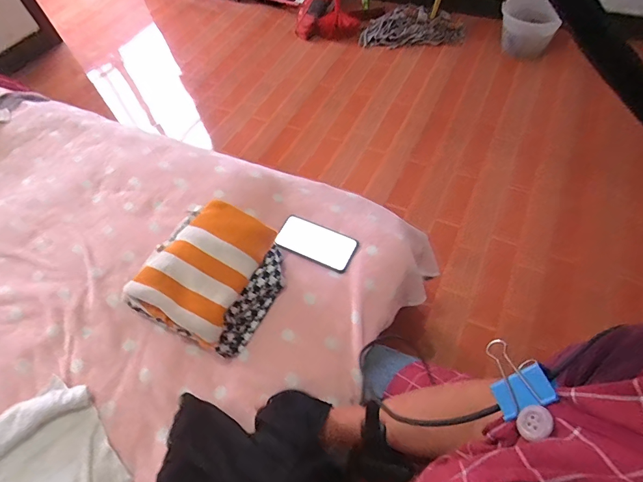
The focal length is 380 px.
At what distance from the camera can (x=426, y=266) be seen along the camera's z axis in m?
0.96

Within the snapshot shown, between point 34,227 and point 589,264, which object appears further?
point 589,264

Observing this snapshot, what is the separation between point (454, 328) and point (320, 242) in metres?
0.63

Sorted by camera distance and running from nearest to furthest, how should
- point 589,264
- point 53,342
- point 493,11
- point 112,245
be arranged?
point 53,342 < point 112,245 < point 589,264 < point 493,11

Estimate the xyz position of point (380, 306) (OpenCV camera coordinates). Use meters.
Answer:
(0.111, 0.124, 0.701)

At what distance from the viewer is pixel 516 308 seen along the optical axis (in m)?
1.51

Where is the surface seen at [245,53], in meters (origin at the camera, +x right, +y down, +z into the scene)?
(-0.387, -0.962, 1.951)

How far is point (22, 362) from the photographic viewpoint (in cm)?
67.2

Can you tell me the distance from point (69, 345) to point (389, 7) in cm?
235.6

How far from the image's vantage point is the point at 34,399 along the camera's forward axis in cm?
60.9

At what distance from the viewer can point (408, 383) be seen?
1.943ft

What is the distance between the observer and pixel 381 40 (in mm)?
2097

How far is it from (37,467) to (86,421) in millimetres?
78

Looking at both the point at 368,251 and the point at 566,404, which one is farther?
the point at 368,251

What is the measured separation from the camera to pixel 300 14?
2249mm

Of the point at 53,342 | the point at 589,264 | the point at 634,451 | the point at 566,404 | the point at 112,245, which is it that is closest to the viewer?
the point at 634,451

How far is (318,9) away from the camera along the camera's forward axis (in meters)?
2.21

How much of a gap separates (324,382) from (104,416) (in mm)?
358

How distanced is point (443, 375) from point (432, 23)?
208.5 cm

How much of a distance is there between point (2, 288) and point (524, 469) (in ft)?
2.99

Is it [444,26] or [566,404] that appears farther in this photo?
[444,26]

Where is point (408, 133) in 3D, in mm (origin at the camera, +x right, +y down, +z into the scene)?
(435, -534, 1846)

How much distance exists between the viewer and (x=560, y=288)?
1374 millimetres
